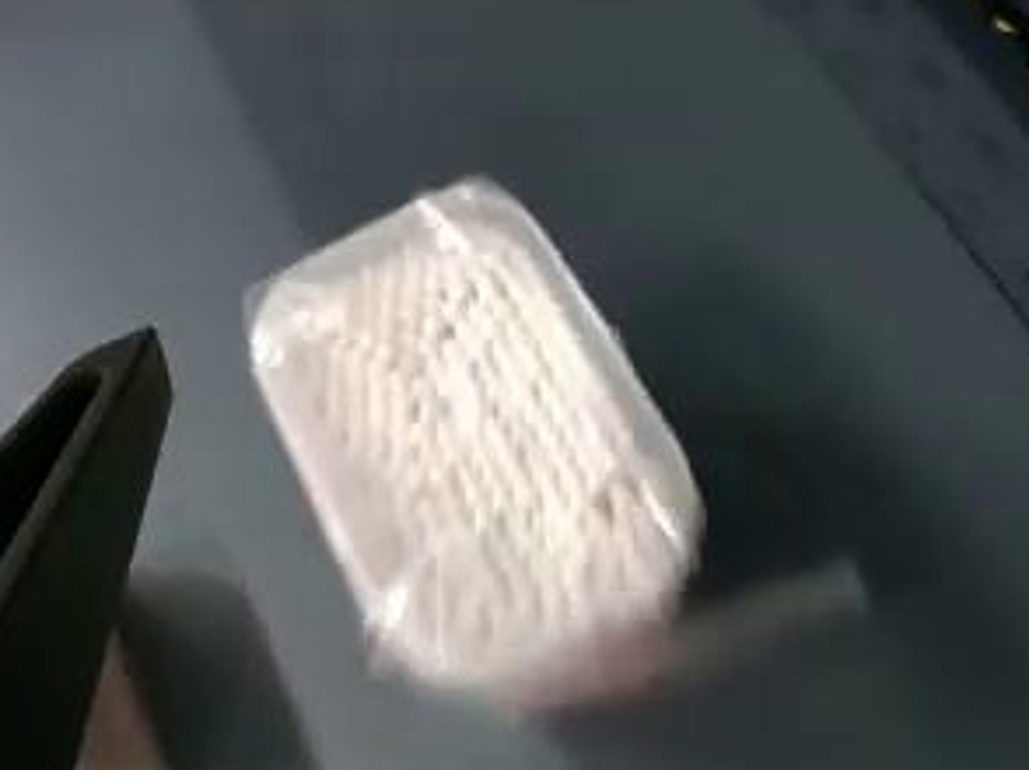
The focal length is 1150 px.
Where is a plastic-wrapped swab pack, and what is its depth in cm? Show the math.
Location: (488, 456)
Edge pixels: (324, 525), (641, 385)
Size in pixels = √((641 - 324)² + (525 - 385)²) = 347 px
Real size ≈ 6.1 cm
Depth = focal length × real size / size in pixels = 1150 × 6.1 / 347 = 20.2 cm
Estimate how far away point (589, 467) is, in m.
0.201
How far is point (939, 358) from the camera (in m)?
0.290
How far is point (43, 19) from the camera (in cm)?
36.0
